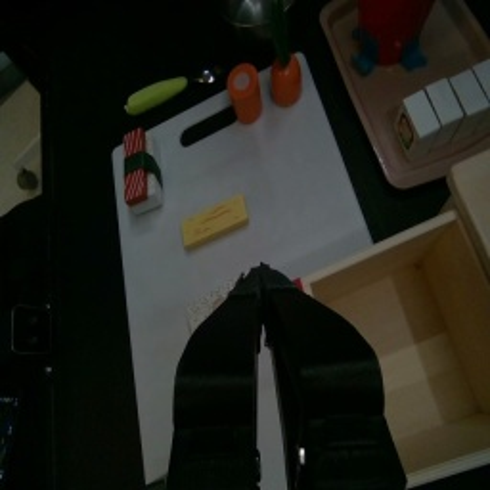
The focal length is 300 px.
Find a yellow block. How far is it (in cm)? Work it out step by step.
Location: (217, 222)
Endpoints: (182, 237), (246, 207)
Span in pixels = sqrt((246 - 182)^2 + (237 - 207)^2) = 71 px
Physical span: about 7.7 cm
Depth = focal length * physical span / span in pixels = 300 * 7.7 / 71 = 32.5 cm
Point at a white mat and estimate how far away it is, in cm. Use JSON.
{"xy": [211, 173], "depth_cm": 37.0}
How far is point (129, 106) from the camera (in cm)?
41.4
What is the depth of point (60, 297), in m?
0.370
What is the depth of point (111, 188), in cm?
40.2
